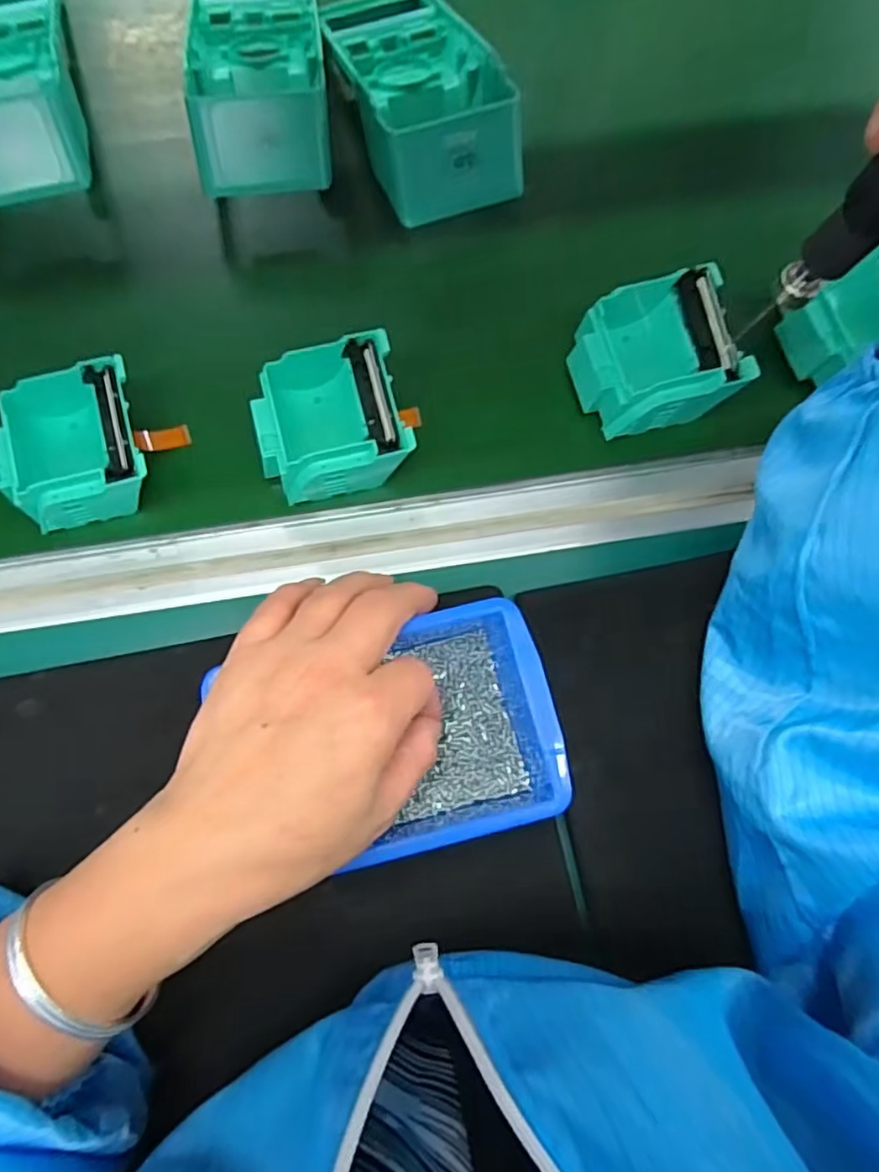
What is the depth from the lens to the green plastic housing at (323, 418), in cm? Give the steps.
Edges: (263, 471), (414, 429)
Real size across the line of sight ≈ 8.8 cm
Size in pixels = √((414 - 263)² + (471 - 429)²) = 157 px
Focal length ≈ 630 px
Depth = focal length · real size / size in pixels = 630 · 8.8 / 157 = 35.3 cm
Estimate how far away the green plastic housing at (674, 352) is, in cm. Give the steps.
Edges: (573, 389), (728, 326)
Real size across the line of sight ≈ 9.5 cm
Size in pixels = √((728 - 573)² + (389 - 326)²) = 167 px
Depth = focal length · real size / size in pixels = 630 · 9.5 / 167 = 35.8 cm
